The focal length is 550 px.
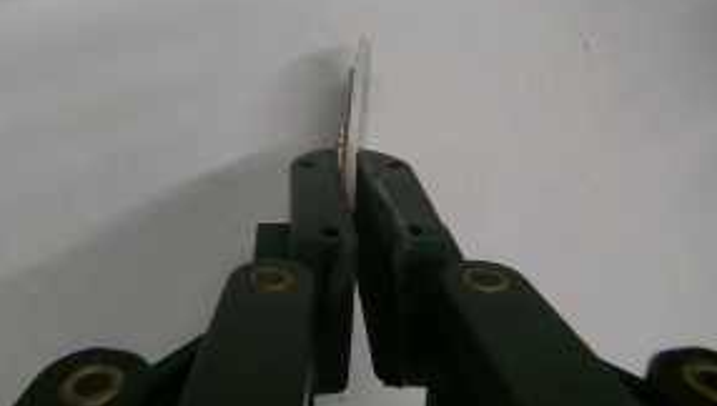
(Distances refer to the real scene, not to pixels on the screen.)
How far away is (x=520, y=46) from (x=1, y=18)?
0.136 m

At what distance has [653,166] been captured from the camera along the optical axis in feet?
0.608

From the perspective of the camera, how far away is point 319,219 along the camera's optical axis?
0.087m

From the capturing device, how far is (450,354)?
0.076 meters

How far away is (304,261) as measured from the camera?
82 mm

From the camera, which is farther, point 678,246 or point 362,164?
point 678,246

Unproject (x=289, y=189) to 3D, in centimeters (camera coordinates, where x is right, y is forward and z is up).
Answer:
(-1.5, 11.5, 0.3)

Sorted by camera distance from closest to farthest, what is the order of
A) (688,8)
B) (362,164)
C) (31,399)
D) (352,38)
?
(31,399) < (362,164) < (352,38) < (688,8)

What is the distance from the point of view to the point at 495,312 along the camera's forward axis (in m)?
0.070

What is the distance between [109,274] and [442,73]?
98 millimetres

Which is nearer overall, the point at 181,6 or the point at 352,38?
the point at 181,6

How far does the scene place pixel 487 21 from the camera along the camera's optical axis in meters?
0.162

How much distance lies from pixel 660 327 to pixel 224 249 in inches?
5.22

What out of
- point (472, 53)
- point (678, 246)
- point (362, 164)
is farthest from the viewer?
point (678, 246)

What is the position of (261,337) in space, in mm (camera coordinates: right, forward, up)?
(-12, 64, -16)

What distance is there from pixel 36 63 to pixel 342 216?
0.064 meters

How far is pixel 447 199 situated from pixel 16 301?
0.096 metres

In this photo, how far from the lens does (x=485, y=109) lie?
0.502 ft

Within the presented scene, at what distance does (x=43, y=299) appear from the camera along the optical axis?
0.088 metres

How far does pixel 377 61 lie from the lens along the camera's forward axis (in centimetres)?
13.7

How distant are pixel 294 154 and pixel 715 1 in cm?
21.4

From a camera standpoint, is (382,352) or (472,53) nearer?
(382,352)

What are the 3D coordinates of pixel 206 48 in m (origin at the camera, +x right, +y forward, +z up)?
(-0.033, 0.114, 0.033)
